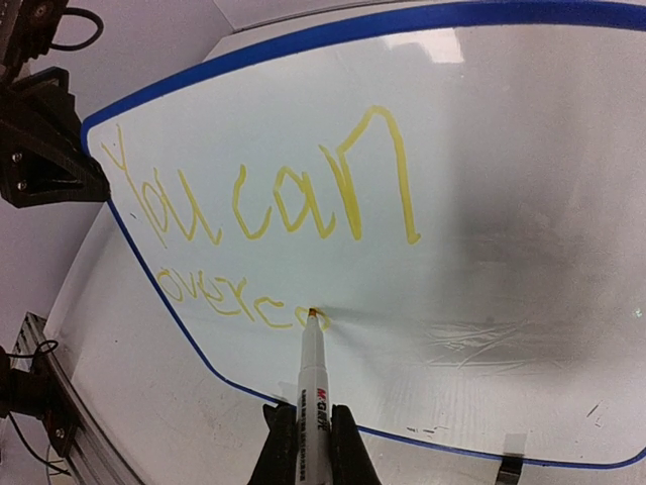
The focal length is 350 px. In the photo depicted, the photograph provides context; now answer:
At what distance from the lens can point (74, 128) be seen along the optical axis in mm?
159

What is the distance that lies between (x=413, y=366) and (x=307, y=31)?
12.9 centimetres

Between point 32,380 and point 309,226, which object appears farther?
point 32,380

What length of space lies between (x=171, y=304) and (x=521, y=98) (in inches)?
8.61

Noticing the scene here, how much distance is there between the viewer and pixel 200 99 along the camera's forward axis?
0.105 metres

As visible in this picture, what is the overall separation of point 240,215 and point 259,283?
0.035 meters

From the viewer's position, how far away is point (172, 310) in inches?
8.62

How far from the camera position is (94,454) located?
294 mm

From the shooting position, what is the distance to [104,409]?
1.082 ft

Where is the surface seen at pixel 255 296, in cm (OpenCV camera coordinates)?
(-2.8, 2.4, 15.8)

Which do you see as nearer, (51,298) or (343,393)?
(343,393)

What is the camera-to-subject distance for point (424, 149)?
0.272ft

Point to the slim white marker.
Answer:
(310, 374)

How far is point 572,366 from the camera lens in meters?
0.098

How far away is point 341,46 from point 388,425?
0.625 feet

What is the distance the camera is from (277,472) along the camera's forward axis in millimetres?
62

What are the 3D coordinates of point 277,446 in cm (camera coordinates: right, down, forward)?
(-0.9, 4.7, 7.1)

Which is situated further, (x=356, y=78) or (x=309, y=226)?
(x=309, y=226)
